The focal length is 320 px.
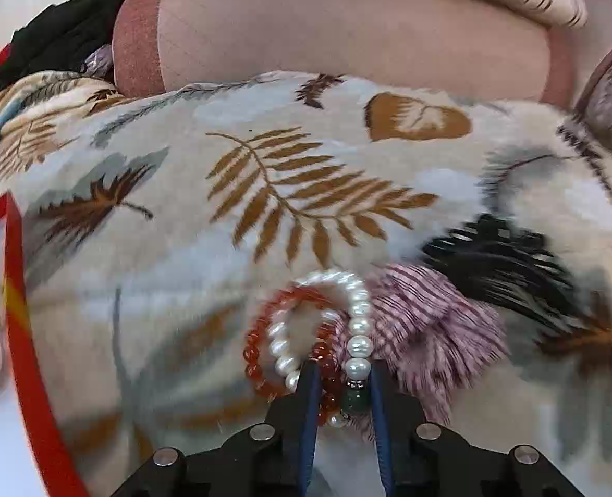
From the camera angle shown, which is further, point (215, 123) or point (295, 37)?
point (295, 37)

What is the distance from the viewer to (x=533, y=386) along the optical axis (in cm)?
12.7

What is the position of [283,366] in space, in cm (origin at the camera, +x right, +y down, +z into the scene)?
(-1.1, 5.1, 13.2)

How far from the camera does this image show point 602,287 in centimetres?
17.1

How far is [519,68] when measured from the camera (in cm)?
38.5

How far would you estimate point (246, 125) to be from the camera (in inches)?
10.87

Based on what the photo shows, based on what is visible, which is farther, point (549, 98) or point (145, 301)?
point (549, 98)

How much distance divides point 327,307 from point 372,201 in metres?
0.086

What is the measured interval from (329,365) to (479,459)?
0.072 m

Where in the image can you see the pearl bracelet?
(359, 346)

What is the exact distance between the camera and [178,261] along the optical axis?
17.3 cm

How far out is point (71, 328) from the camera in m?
0.140

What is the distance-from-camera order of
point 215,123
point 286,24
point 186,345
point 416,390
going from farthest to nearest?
point 286,24 → point 215,123 → point 186,345 → point 416,390

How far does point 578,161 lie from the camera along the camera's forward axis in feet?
0.987

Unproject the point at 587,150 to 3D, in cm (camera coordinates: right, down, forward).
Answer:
(40.7, -16.7, 32.3)

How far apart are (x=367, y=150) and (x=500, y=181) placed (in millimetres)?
124

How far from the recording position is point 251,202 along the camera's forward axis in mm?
207

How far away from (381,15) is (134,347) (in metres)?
0.467
